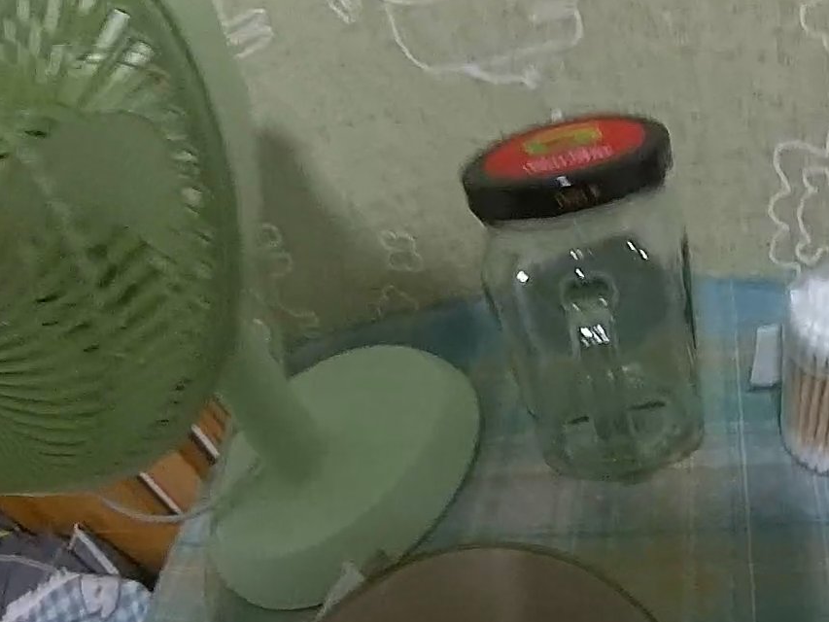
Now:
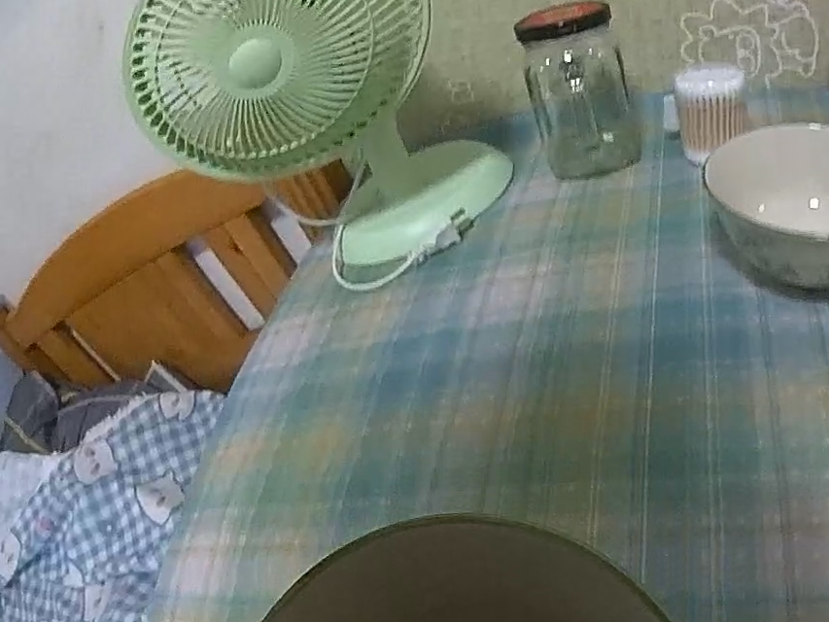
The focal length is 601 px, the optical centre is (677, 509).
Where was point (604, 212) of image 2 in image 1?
[646, 595]
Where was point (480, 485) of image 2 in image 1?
out of view
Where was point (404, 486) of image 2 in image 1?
out of view
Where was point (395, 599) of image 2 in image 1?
out of view
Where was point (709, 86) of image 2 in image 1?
out of view
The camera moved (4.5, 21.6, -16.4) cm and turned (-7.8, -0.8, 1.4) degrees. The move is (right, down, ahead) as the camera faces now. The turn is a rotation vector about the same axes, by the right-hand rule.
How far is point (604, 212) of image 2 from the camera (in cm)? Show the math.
Match in image 1: (646, 595)
Lens distortion: too large to triangulate
Depth: about 39.3 cm
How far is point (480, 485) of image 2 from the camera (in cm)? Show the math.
Match in image 1: out of view, so can't triangulate
Depth: about 29.0 cm
